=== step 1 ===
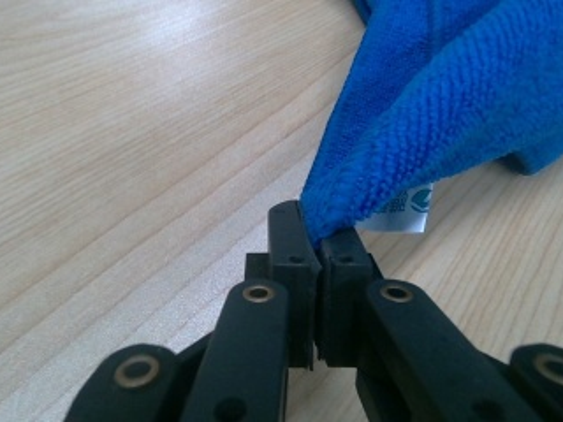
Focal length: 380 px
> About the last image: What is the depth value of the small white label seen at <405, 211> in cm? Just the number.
11.2
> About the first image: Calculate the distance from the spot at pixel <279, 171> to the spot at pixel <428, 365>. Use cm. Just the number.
9.2
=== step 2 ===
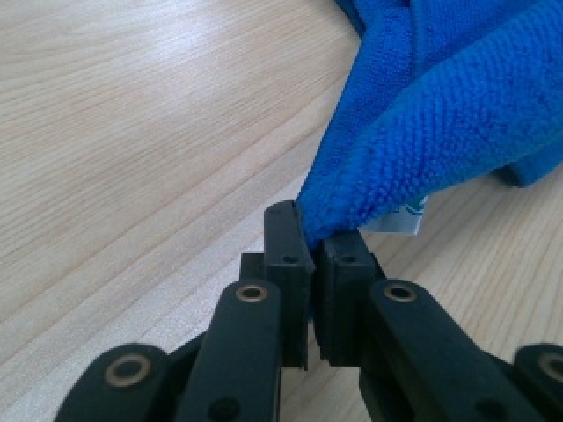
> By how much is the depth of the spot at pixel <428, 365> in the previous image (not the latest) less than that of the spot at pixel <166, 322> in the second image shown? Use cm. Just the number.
5.6
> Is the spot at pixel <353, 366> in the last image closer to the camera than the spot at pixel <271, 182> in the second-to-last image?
yep
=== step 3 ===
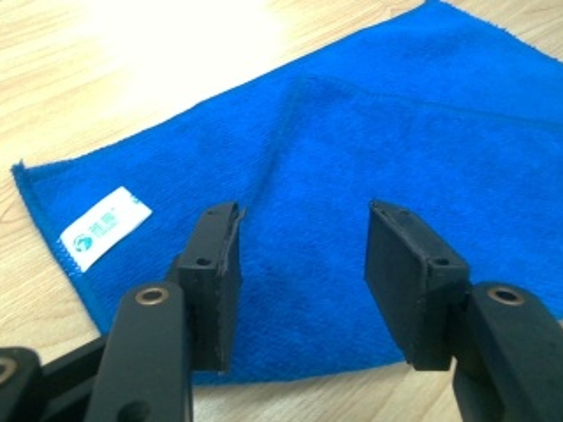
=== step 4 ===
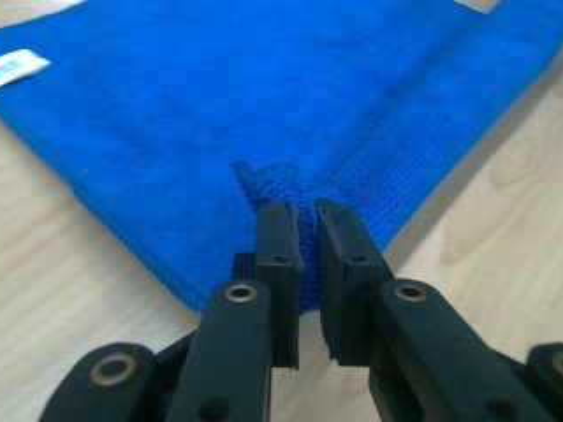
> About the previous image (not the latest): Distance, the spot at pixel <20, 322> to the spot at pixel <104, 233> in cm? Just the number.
4.4
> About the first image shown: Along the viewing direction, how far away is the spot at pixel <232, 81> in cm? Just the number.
15.4
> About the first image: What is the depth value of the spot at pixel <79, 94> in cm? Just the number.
14.2
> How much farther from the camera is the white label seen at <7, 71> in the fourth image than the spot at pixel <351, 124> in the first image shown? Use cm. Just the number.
7.2
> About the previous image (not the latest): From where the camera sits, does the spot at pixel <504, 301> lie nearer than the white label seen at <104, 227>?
yep
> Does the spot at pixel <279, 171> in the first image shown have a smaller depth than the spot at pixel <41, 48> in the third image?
yep
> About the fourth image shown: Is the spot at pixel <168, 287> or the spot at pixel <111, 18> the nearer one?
spot at pixel <168, 287>
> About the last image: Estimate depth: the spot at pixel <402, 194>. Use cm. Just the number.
16.0
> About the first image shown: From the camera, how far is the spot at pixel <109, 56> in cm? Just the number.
15.3
